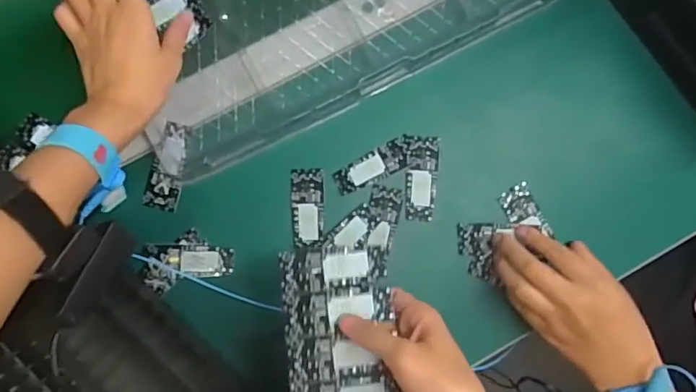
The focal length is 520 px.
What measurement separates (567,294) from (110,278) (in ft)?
1.23

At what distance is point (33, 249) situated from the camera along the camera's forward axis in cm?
29.6

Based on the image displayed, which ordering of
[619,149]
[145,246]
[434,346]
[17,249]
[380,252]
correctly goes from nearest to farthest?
[17,249] → [434,346] → [380,252] → [145,246] → [619,149]

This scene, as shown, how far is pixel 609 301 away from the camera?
0.41 meters

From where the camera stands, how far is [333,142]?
468mm

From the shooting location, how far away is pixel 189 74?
453 mm

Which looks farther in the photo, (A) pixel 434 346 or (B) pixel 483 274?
(B) pixel 483 274

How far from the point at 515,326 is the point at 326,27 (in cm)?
31.5

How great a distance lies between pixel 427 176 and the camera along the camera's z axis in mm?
465

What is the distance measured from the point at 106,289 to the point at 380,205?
242mm

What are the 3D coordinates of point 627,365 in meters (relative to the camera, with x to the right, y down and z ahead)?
(0.217, 0.131, 0.406)

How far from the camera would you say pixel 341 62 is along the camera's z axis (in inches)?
18.24

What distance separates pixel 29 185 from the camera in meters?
0.30

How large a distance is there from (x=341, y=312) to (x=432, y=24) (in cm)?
27.3

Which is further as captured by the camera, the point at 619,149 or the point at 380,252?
the point at 619,149

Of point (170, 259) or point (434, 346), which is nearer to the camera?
point (434, 346)

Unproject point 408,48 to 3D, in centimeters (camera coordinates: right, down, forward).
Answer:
(5.3, -13.0, 46.5)

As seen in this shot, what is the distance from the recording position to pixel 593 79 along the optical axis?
49.0 cm

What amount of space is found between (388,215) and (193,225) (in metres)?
0.17

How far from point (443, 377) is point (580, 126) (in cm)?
30.1

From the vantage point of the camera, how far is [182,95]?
45.3 centimetres

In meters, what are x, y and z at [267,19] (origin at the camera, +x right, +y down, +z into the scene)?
(-0.071, -0.154, 0.459)

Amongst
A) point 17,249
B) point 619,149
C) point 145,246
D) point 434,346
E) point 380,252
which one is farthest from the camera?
point 619,149
